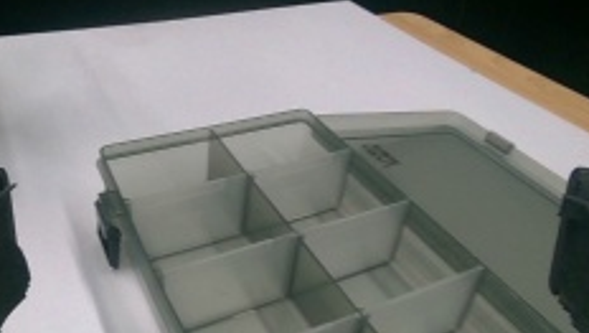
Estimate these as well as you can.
| estimated 3D distance, point (389, 108) to point (64, 21) (cm) | 79.5 |
| point (64, 21) z distance from camera (cm) | 100.9 |
| point (252, 26) distance from lens (cm) | 56.0 |
| point (465, 69) depth value (cm) | 53.0 |
| more distant: point (397, 59) or point (389, 108) | point (397, 59) |
| point (125, 209) vs point (415, 49) nearer | point (125, 209) |
